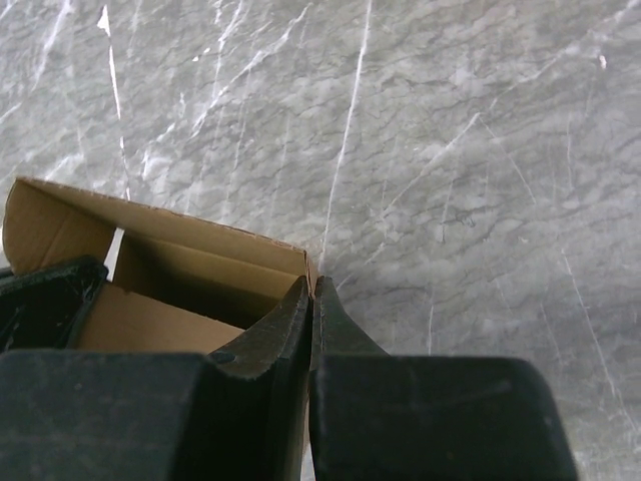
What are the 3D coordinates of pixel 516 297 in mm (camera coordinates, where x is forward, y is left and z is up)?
(241, -116, -36)

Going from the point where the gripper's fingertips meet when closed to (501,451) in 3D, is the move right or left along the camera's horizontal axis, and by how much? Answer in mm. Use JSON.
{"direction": "right", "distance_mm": 18}

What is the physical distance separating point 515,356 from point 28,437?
0.837ft

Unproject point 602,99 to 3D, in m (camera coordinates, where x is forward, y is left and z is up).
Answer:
(0.247, -0.174, 0.088)

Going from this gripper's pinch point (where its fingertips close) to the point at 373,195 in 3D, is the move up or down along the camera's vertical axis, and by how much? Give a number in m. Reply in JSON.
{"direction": "up", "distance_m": 0.047}

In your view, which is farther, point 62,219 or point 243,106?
point 243,106

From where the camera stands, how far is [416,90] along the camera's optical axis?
0.874 ft

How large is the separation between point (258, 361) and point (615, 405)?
24.7 cm

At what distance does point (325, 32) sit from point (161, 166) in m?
0.15

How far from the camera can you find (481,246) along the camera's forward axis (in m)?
0.25

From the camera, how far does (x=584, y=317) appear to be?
234 mm

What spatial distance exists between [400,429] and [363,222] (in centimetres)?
23.4

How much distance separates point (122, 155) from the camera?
297mm

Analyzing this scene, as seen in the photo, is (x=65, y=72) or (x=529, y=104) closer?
(x=529, y=104)

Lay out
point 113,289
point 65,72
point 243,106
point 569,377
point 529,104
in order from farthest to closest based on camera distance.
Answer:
1. point 65,72
2. point 243,106
3. point 529,104
4. point 569,377
5. point 113,289

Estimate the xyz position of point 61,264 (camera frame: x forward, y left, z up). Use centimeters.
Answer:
(16.0, 11.0, -1.1)

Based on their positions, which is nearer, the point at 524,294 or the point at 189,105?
the point at 524,294

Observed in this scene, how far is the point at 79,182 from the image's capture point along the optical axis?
300mm

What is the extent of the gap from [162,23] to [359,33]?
15.5cm

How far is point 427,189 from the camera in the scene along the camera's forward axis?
0.845 feet

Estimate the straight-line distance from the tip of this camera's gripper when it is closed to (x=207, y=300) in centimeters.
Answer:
7.8

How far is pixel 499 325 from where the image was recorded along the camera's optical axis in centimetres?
24.1

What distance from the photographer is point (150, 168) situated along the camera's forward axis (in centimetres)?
29.2

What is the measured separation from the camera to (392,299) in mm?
253

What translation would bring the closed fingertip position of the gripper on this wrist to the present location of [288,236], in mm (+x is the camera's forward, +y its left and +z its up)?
(120, 21, 19)

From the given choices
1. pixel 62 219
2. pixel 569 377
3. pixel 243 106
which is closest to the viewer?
pixel 62 219

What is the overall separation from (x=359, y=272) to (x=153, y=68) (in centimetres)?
22.2
